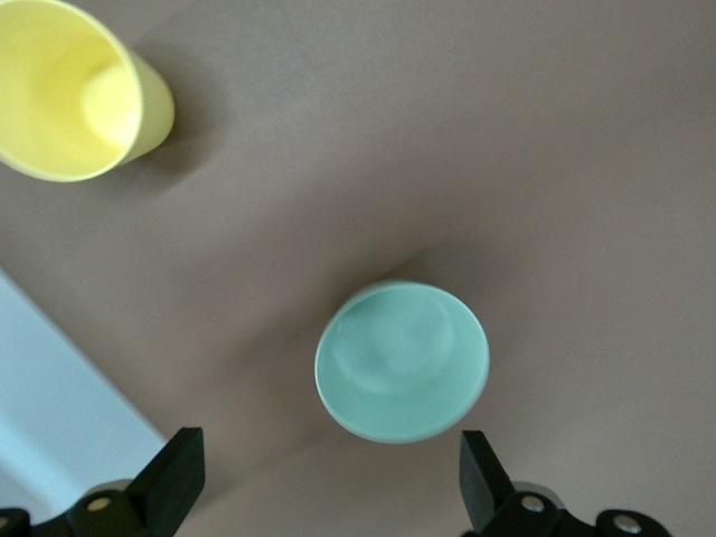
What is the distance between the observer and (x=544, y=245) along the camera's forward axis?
1.065ft

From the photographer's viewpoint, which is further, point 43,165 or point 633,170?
point 633,170

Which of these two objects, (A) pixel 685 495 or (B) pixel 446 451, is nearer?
(B) pixel 446 451

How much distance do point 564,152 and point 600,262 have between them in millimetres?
91

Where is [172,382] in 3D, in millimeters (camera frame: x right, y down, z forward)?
(-144, 83, 329)

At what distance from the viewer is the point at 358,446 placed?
36.2 cm

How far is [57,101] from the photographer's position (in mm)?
247

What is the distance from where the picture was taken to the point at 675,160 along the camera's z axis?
1.032 feet

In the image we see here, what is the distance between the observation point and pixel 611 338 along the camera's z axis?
0.354 metres

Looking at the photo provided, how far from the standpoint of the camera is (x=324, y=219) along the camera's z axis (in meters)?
0.303

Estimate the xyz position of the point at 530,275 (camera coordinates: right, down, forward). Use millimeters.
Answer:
(129, 2, 331)

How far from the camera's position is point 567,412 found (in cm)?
37.1

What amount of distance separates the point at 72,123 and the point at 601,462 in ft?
1.606

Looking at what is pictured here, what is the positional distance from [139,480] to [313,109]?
0.234 m

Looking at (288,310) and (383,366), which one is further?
(383,366)

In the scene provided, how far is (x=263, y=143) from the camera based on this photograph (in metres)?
0.285

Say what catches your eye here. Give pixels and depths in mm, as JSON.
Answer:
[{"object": "bowl", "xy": [403, 364], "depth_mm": 346}]

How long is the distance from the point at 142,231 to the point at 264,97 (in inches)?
4.80
